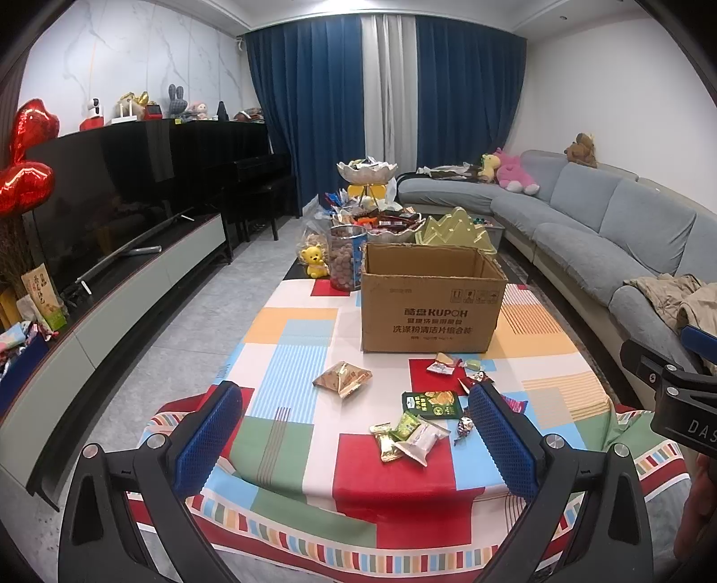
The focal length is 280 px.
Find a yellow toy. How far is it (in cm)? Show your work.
Pixel: (312, 256)
Endpoints: (309, 247), (319, 276)
Size in the image = √((319 − 309)² + (276 − 247)²) = 31 px
Real size ≈ 8.3 cm
Distance = focal length × real size / size in the image = 280 × 8.3 / 31 = 75.0 cm
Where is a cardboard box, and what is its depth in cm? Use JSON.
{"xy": [424, 298], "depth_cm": 40.9}
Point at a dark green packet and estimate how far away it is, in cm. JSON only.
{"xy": [442, 403], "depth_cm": 37.2}
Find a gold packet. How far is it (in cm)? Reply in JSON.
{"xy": [389, 452], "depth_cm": 31.5}
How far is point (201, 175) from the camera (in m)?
1.570
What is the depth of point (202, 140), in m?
1.486
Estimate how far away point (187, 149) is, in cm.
143.7
